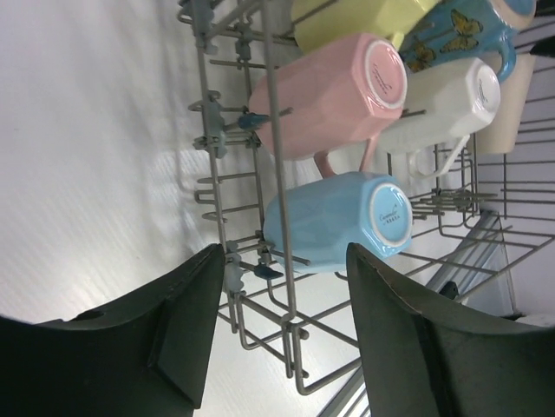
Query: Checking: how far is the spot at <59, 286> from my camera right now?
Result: 10.4 in or so.
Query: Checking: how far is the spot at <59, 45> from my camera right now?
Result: 10.0 in or so.
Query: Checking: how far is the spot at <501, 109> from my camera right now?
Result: 17.4 in or so.
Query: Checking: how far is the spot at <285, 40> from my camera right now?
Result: 13.1 in or so.
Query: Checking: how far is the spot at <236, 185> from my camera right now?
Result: 13.3 in or so.
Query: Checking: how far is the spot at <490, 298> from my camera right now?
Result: 28.3 in or so.
